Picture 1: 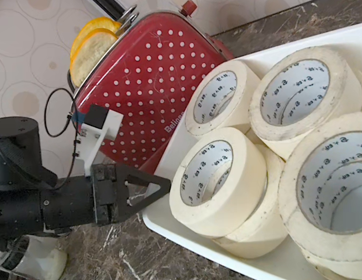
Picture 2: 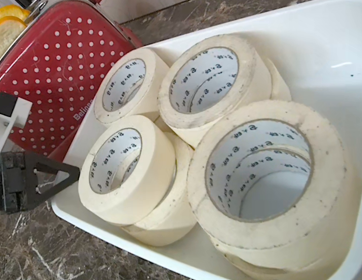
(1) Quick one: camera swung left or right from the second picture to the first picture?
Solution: left
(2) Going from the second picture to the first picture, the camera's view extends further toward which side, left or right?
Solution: left
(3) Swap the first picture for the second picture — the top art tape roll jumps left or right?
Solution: left
